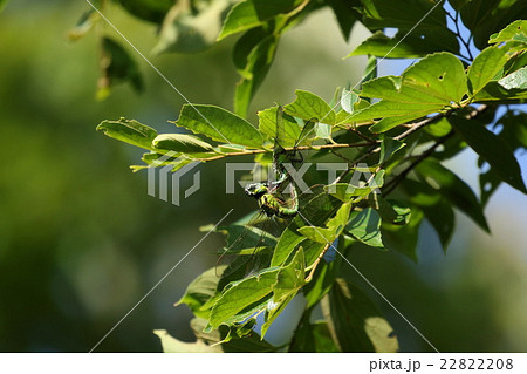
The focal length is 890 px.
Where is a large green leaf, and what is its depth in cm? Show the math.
Pixel: (415, 92)
Edge pixels: (351, 119), (464, 69)
Apparent span = sqrt((464 - 351)**2 + (119 - 69)**2) = 124 px
Physical span ~ 6.2 cm
Depth = focal length * physical span / apparent span = 890 * 6.2 / 124 = 44.5 cm
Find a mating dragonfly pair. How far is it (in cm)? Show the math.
Pixel: (268, 203)
Edge pixels: (225, 276), (313, 119)
Apparent span = sqrt((313 - 225)**2 + (276 - 119)**2) = 180 px
Physical span ~ 10.9 cm
Depth = focal length * physical span / apparent span = 890 * 10.9 / 180 = 53.9 cm
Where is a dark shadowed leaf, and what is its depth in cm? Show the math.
Pixel: (356, 320)
Edge pixels: (329, 292), (387, 352)
Apparent span = sqrt((387 - 329)**2 + (352 - 292)**2) = 83 px
Physical span ~ 5.6 cm
Depth = focal length * physical span / apparent span = 890 * 5.6 / 83 = 60.0 cm
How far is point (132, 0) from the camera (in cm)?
73.7
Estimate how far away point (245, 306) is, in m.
0.462
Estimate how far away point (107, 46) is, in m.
0.796
